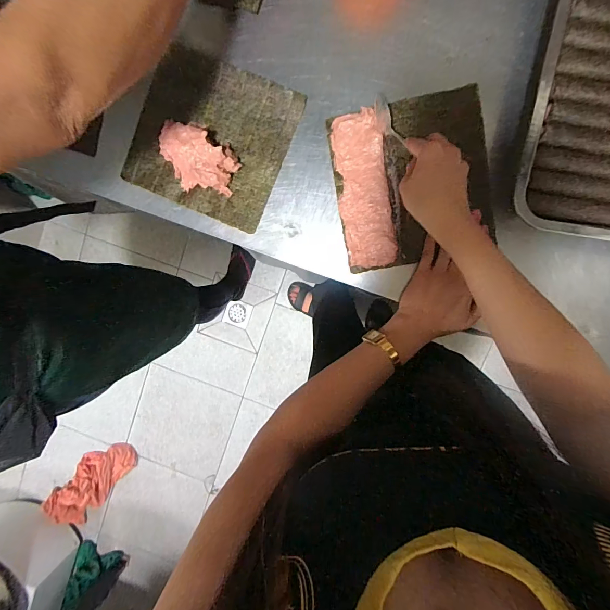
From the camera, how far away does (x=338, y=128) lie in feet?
1.434

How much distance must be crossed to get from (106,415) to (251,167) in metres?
1.360

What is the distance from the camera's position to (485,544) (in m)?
0.173

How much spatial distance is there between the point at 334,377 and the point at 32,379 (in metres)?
0.357

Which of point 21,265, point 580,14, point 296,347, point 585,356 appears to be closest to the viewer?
point 585,356

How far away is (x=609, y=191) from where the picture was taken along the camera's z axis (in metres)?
0.396

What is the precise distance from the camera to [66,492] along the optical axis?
141.8cm

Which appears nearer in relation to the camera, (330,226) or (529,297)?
(529,297)

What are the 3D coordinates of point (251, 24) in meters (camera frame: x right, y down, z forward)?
(-0.068, -0.354, 0.435)

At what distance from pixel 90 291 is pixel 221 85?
348 mm

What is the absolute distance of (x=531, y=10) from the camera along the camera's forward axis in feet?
1.319

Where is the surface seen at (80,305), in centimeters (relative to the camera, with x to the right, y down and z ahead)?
(-32.3, 0.0, 49.7)

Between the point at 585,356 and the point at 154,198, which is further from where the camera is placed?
the point at 154,198

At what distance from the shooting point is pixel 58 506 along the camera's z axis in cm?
139.8

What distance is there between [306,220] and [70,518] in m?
1.685

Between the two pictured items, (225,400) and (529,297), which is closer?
(529,297)

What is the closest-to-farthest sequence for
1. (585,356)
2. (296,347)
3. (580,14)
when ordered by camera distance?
1. (585,356)
2. (580,14)
3. (296,347)

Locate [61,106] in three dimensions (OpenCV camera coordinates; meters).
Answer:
(-0.178, -0.145, 0.253)

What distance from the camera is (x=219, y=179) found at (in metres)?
0.444

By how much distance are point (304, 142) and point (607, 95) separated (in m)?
0.345

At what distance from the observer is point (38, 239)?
1266 millimetres

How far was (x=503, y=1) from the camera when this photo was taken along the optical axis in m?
0.405

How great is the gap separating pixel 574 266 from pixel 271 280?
0.976 m
